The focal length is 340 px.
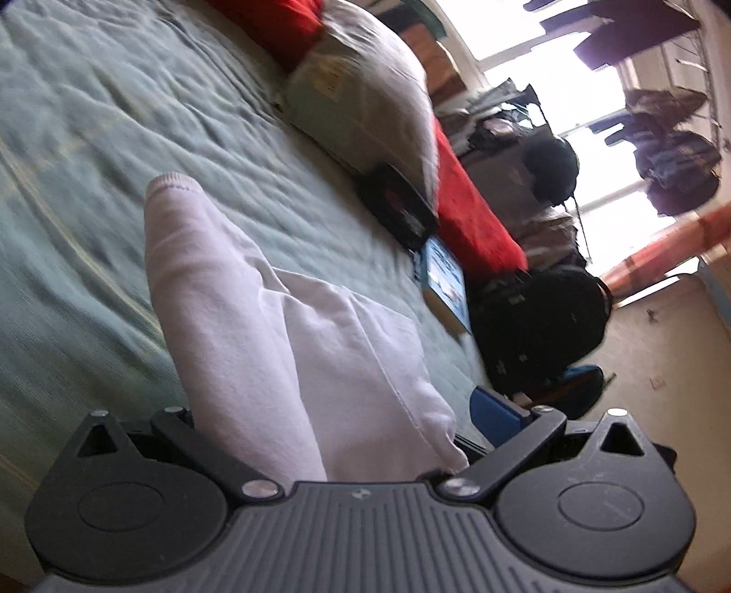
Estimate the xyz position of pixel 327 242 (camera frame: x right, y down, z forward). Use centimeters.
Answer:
(-5.2, -7.5, 46.6)

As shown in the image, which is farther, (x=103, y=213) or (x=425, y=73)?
(x=425, y=73)

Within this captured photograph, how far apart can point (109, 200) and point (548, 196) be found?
2195 mm

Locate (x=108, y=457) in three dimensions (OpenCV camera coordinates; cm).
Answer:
(-6.1, 3.8, 5.8)

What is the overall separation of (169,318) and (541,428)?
0.385ft

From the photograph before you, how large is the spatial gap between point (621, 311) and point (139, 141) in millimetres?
2531

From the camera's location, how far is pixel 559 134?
2.242 meters

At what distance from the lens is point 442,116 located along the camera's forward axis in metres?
1.879

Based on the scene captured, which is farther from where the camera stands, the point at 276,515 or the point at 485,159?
the point at 485,159

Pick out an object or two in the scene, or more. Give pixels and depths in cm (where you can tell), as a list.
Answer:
- grey pillow (365, 90): 57.0 cm
- book (444, 287): 78.3 cm
- teal bedsheet (89, 136): 18.9 cm
- white garment (273, 328)
- black pouch (396, 208): 66.7 cm

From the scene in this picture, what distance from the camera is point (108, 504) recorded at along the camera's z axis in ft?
0.144

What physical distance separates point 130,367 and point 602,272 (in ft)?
8.699

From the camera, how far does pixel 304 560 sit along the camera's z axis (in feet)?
0.136

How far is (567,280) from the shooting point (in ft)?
2.880

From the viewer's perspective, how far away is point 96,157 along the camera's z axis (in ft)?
0.636

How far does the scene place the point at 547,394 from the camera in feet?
4.788

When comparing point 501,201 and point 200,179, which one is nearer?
point 200,179

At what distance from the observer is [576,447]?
3.07 inches
